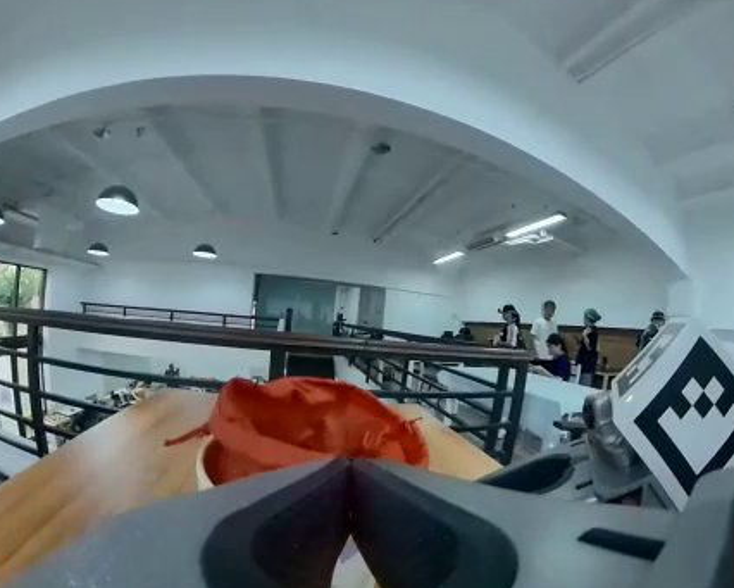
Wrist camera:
Prompt: How much distance separates the camera from the point at 164,478? [m] A rough figure will do. Number only.
Response: 0.3

Prompt: What's the camera depth reading for the point at 183,125? [m] A rough figure will do. Number only.
Response: 3.0

Prompt: Guess how far the point at 452,119 is from the lens. [m] A rough figure will do. Number only.
Response: 1.3

